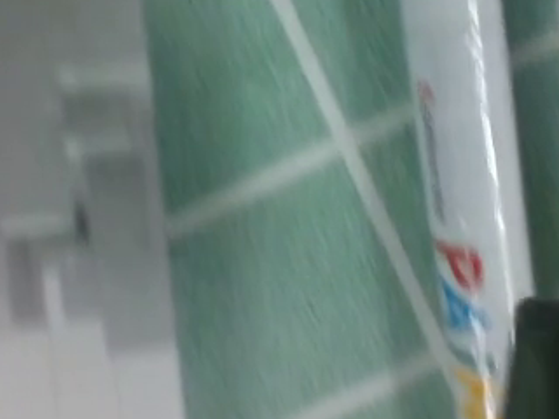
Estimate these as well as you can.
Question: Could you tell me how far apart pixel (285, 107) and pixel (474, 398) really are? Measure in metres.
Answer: approx 0.052 metres

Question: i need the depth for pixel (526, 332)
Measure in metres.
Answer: 0.110 metres, roughly.

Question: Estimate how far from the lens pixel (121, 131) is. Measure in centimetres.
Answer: Maybe 14.4 centimetres.

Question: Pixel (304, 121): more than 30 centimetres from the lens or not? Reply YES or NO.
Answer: NO

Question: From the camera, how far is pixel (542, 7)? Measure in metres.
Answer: About 0.161 metres.

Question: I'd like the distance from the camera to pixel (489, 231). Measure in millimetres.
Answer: 154 millimetres from the camera.

